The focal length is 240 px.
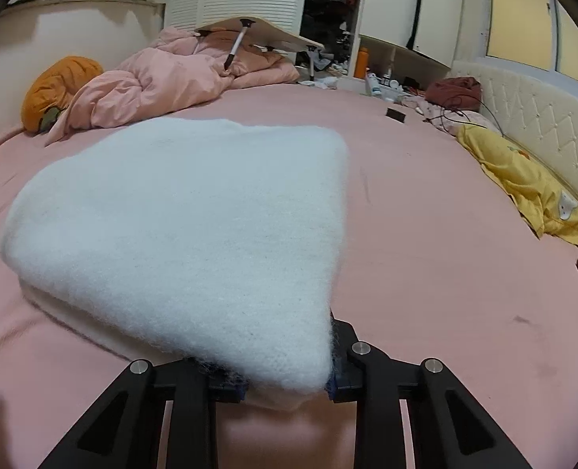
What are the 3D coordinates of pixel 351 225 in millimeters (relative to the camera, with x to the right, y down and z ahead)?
(58, -9, 220)

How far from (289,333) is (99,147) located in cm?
19.4

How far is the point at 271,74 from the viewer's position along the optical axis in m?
0.919

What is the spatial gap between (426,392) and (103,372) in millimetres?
151

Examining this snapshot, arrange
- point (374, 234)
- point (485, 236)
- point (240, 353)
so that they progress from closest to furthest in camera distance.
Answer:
point (240, 353) → point (374, 234) → point (485, 236)

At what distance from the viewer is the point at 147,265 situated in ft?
0.243

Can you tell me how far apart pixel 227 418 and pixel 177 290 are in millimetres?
74

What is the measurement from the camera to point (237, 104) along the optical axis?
1.858 ft

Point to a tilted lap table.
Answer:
(261, 32)

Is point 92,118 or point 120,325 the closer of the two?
point 120,325

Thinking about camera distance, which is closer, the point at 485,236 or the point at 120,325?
the point at 120,325

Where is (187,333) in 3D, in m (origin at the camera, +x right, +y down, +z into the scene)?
(-0.031, 0.030, 0.065)

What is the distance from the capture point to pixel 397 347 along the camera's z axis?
130 mm

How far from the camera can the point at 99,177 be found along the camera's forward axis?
0.110 m

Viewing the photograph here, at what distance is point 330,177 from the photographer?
133 millimetres

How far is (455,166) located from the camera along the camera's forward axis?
45.0 centimetres

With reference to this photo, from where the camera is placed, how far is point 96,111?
36.6 centimetres

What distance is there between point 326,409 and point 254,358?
0.235ft

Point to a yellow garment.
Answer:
[530,182]
